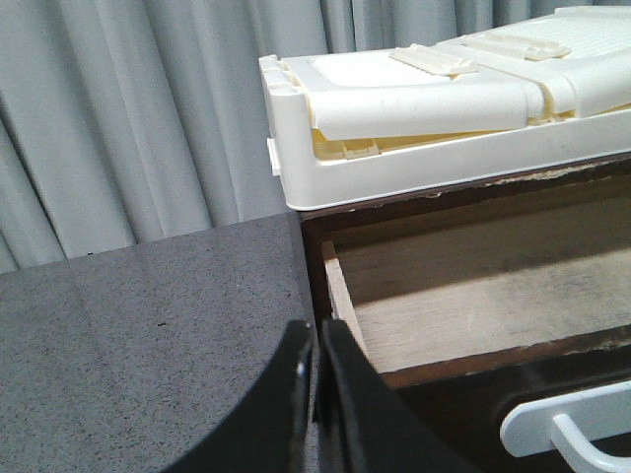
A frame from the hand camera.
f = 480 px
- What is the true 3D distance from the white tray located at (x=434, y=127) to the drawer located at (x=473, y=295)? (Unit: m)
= 0.121
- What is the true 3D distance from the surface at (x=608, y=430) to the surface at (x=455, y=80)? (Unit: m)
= 0.214
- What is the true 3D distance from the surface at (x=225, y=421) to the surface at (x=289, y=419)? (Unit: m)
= 0.009
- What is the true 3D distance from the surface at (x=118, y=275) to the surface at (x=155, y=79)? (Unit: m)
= 0.291
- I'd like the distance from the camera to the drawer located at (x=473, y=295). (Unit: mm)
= 336
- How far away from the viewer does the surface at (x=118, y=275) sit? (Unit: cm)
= 72.1
